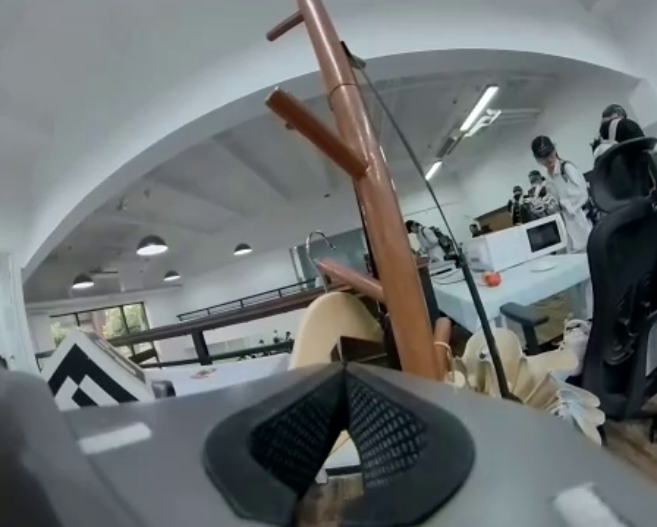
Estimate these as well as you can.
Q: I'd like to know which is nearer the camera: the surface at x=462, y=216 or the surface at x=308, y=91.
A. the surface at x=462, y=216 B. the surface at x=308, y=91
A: B.
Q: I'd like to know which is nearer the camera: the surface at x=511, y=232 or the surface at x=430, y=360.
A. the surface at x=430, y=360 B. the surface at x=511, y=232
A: A.
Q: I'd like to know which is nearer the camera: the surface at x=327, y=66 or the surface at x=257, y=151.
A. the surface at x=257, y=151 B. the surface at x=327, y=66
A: B.
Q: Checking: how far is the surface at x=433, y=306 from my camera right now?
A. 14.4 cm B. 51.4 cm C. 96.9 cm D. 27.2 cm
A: C.
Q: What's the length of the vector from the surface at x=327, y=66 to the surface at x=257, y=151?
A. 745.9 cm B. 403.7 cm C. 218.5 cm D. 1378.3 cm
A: B.
